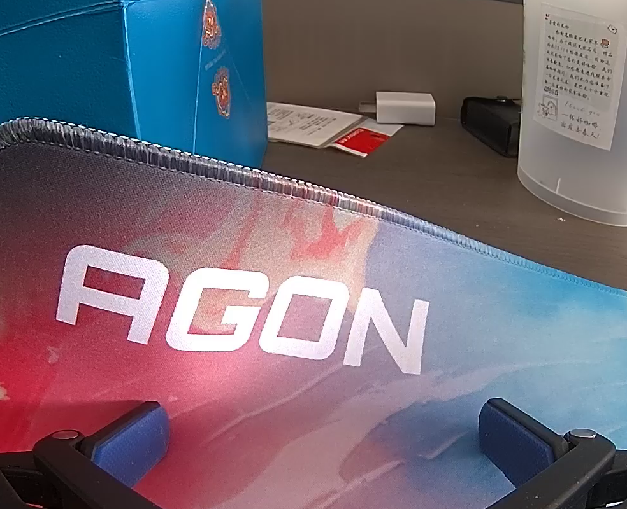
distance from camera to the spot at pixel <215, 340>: 5.9 in.
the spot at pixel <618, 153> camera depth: 9.8 in.
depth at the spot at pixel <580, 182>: 10.8 in.
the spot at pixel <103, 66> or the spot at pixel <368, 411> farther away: The spot at pixel <368, 411>.
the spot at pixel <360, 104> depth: 17.4 in.
